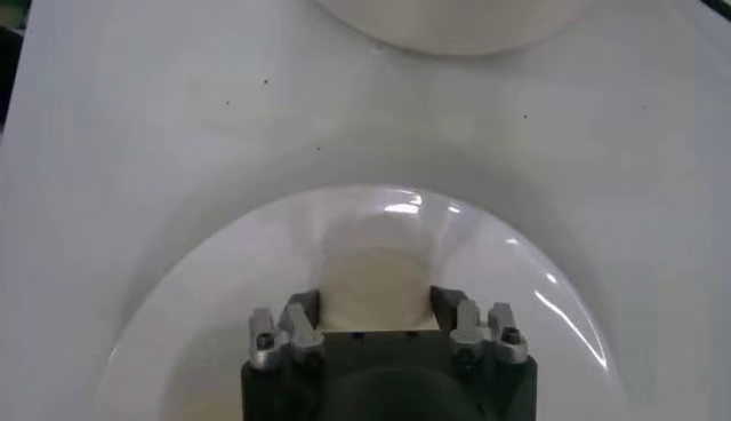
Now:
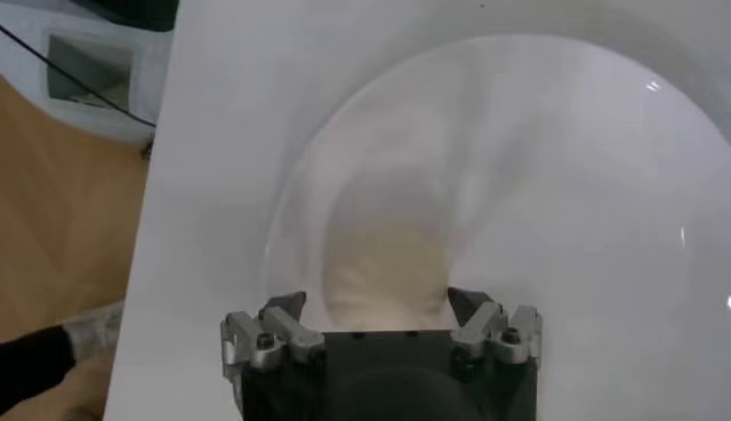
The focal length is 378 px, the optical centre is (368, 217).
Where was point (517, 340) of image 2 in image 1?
on the gripper
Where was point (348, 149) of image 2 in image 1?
[176, 317]
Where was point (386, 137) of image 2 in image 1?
[218, 299]
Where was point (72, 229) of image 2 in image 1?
out of view
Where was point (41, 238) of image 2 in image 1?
out of view
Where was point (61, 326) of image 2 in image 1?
out of view
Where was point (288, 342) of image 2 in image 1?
on the gripper
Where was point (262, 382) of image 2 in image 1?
on the gripper
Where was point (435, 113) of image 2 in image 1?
[268, 268]
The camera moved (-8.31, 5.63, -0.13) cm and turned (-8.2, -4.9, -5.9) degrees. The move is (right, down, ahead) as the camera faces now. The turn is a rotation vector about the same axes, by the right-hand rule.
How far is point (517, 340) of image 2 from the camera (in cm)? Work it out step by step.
Same point in image 1: it moves with the camera, so can't triangulate
Depth by eye ≈ 15.4 cm
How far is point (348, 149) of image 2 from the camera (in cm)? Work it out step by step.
Same point in image 1: (176, 317)
Lens distortion: small
Without the rotation = (176, 317) rotated by (8.2, 4.9, 5.9) degrees = (213, 241)
Shift in x = 213 - 348 = -135 px
Pixels from centre = 213 - 368 = -155 px
Depth = (focal length · move right - pixels from centre · move ahead) / shift = (378 · (-8.31) - (-155) · (-0.13)) / (-135) = (-3141.18 - 20.15) / (-135) = -3161.33 / (-135) = 23.4 cm
